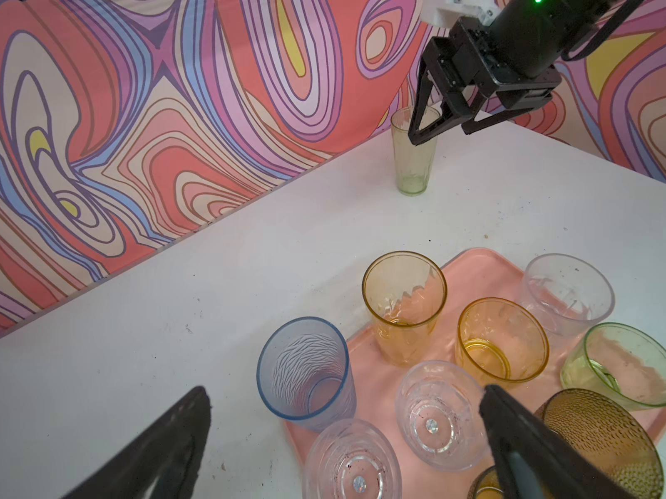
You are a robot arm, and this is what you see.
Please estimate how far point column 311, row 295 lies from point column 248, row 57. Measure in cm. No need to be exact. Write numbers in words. forty-three centimetres
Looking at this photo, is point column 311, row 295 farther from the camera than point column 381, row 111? no
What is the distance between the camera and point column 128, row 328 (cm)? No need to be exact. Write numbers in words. forty-nine centimetres
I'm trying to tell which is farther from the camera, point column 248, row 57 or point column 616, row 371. point column 248, row 57
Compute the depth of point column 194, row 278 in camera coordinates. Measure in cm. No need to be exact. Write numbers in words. fifty-three centimetres
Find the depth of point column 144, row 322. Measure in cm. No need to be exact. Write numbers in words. forty-nine centimetres
